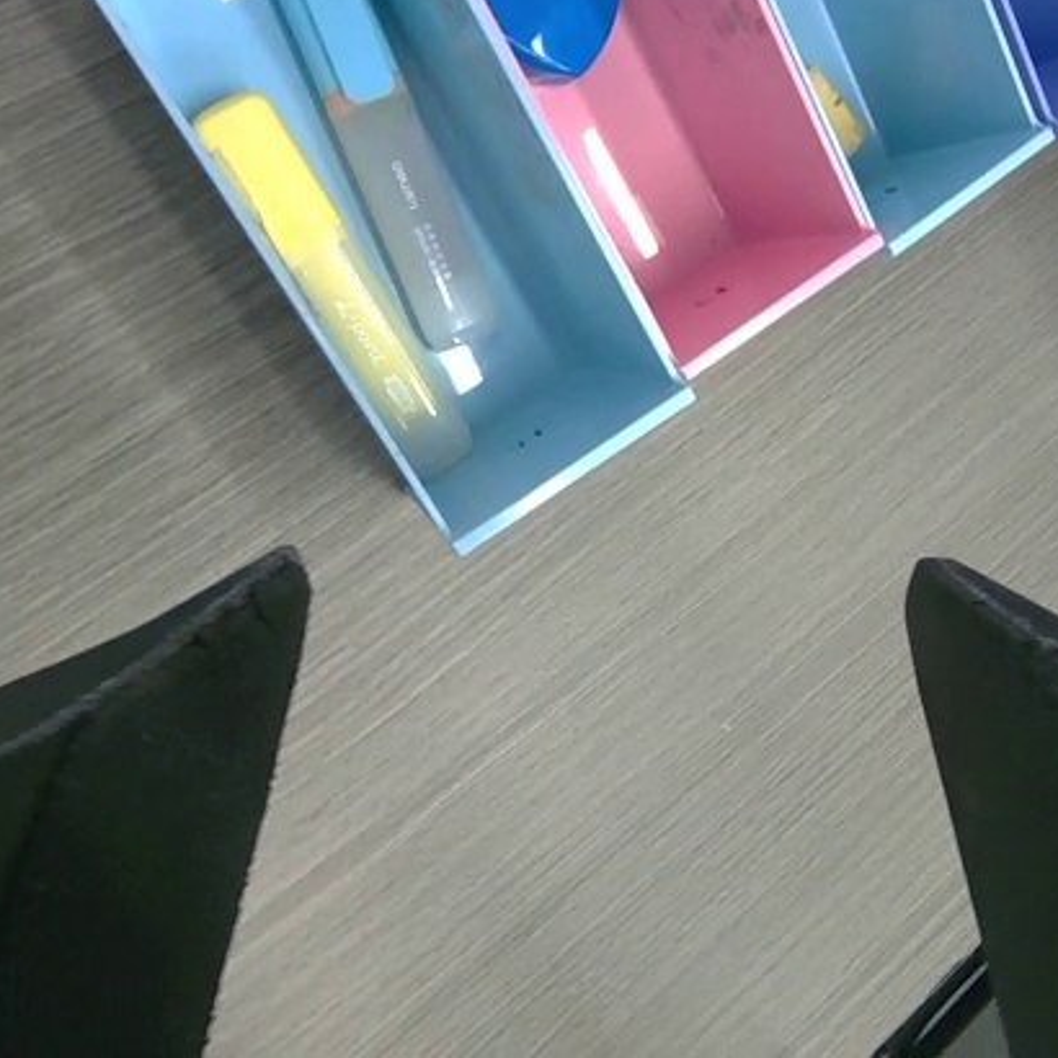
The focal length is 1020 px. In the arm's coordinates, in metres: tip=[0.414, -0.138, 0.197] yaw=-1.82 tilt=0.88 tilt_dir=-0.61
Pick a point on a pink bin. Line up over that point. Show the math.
Pink bin: at (703, 153)
Where the gripper would land: (399, 467)
Offset right in the picture ≈ 0.102 m
Offset up in the picture ≈ 0.100 m
Picture right, in the arm's axes = (cos(yaw), sin(yaw)) = (cos(-1.82), sin(-1.82)) = (-0.247, -0.969)
Picture up, in the arm's axes = (-sin(yaw), cos(yaw)) = (0.969, -0.247)
Move = offset right · picture right + offset up · picture up = 0.102 · (-0.247, -0.969) + 0.100 · (0.969, -0.247) = (0.072, -0.124) m
Target = tip + move = (0.414, -0.138) + (0.072, -0.124) = (0.486, -0.262) m
Length of the move = √(0.072² + (-0.124)²) = 0.143 m
Lined up to begin with (within 0.02 m)? 0.143 ≥ 0.02, so no
